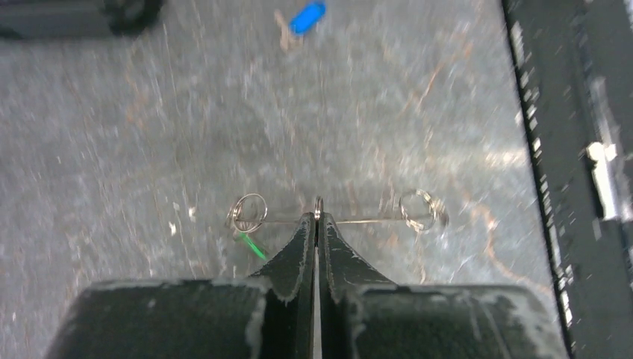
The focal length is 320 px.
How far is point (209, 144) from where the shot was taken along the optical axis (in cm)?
33.4

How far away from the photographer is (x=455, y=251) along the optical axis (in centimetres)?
29.4

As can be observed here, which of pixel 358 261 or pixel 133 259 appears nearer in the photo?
pixel 358 261

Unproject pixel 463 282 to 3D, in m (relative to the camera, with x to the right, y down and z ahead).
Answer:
(0.127, 0.091, 0.288)

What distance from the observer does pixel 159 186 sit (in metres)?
0.330

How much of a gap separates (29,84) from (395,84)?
0.412 m

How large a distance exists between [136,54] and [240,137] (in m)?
0.162

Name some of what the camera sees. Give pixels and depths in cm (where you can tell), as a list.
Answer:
- keyring [359,220]
- green key [252,245]: 31.0 cm

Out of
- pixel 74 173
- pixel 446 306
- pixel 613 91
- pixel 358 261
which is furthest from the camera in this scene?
pixel 74 173

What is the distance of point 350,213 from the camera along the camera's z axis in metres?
0.308

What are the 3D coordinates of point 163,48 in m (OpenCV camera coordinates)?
(-0.177, -0.148, 0.361)

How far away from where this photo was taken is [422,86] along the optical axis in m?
0.326

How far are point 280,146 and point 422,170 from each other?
0.466 feet

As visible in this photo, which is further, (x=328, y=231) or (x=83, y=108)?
(x=83, y=108)

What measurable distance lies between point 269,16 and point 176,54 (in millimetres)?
112

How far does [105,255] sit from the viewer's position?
0.322 m

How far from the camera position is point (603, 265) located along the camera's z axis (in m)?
0.279

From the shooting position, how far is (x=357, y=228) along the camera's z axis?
0.305 m
